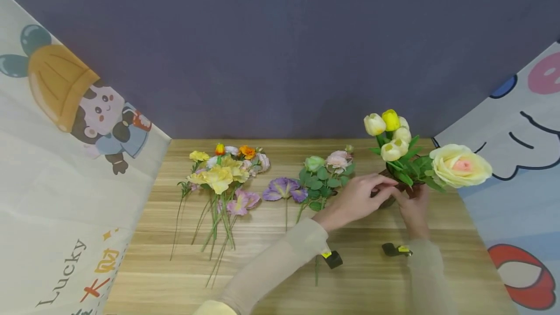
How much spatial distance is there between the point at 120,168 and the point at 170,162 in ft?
0.577

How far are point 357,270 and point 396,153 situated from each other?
389 mm

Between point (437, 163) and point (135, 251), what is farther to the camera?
point (135, 251)

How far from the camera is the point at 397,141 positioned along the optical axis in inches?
14.83

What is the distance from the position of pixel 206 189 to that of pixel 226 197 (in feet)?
0.250

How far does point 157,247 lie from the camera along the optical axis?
0.583 metres

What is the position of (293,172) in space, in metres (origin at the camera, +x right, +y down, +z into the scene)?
(0.055, 0.056, 0.720)

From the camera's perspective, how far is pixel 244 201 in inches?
24.17

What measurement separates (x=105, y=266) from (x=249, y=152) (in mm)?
511

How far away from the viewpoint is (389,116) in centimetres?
39.3

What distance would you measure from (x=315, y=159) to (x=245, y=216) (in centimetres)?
29.8

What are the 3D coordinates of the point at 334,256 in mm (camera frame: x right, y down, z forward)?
(104, 200, 373)

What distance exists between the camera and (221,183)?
58.6cm

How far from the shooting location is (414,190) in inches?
20.35

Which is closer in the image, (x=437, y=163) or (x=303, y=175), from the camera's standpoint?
(x=437, y=163)

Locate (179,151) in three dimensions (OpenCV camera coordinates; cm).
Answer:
(-36.7, -2.5, 76.2)

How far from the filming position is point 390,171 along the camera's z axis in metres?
0.460

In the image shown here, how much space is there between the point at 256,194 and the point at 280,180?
95mm

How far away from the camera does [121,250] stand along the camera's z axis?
0.580 meters

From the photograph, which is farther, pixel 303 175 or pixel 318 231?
pixel 303 175

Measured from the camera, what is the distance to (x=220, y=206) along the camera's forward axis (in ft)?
2.053
